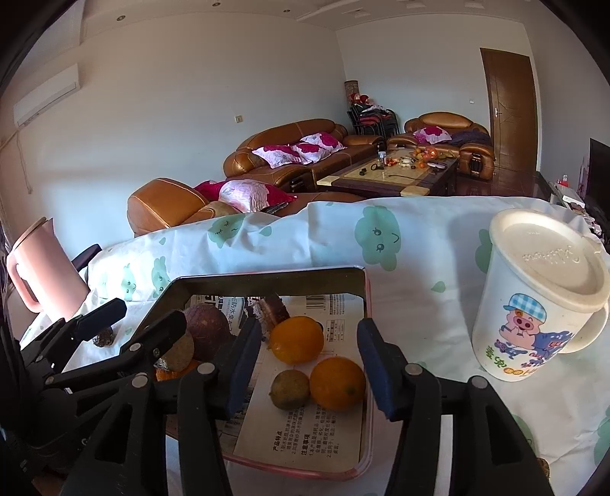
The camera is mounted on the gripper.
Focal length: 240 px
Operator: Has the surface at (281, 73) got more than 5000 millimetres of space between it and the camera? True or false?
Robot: False
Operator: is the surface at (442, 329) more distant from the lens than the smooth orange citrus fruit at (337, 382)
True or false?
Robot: True
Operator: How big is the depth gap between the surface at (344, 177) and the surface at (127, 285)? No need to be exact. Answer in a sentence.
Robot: Depth-wise, the surface at (344, 177) exceeds the surface at (127, 285) by 1282 millimetres.
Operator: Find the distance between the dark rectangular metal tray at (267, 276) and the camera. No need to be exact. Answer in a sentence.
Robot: The camera sees the dark rectangular metal tray at (267, 276) at a depth of 204 millimetres.
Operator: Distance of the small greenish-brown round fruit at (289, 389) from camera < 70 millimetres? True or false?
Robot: False
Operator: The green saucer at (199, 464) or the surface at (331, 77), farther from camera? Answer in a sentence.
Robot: I'd need a view that shows the green saucer, and this one doesn't.
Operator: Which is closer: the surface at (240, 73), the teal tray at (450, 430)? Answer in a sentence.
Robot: I don't see the teal tray anywhere in the frame.
